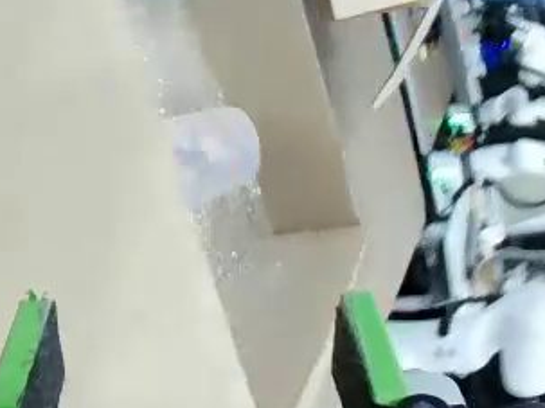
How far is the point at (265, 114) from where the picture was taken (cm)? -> ~53.5 cm
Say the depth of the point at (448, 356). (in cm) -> ~121.6 cm
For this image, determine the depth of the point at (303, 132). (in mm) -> ~543 mm
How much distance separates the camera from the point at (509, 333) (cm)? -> ~117.3 cm
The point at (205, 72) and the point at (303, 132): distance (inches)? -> ~3.7 in
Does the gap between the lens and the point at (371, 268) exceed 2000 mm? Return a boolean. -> False
